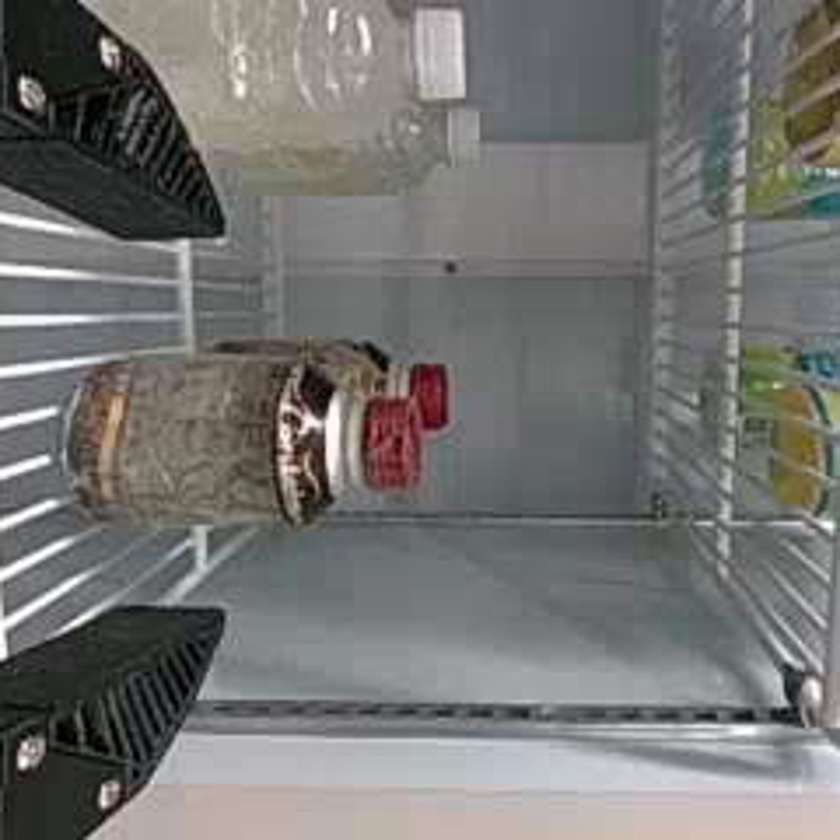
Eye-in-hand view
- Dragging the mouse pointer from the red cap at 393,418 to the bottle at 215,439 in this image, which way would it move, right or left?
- left
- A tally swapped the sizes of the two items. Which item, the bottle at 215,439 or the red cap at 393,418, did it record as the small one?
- the bottle
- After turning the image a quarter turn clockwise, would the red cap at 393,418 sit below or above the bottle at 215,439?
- below
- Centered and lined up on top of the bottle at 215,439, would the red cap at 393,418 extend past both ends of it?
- no
